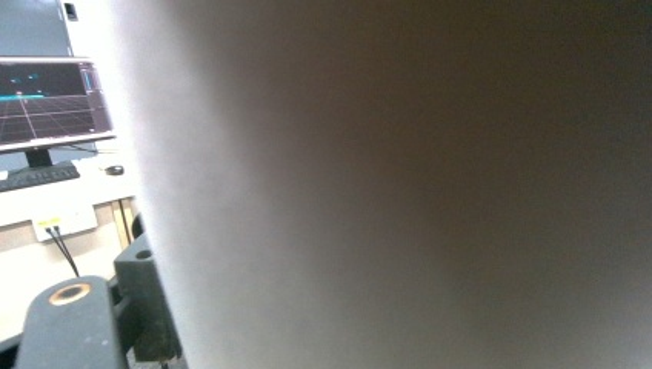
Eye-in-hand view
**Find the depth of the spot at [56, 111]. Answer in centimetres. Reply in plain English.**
The spot at [56, 111] has a depth from the camera of 133.3 cm.

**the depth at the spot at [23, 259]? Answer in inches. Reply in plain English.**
The camera sees the spot at [23, 259] at a depth of 43.6 in.

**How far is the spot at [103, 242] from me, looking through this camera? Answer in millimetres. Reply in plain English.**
The camera is separated from the spot at [103, 242] by 1271 mm.

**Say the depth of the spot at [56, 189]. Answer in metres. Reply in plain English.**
In this image, the depth of the spot at [56, 189] is roughly 1.193 m.

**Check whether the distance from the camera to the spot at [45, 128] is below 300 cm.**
Yep.

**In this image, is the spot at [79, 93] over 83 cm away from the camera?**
Yep.

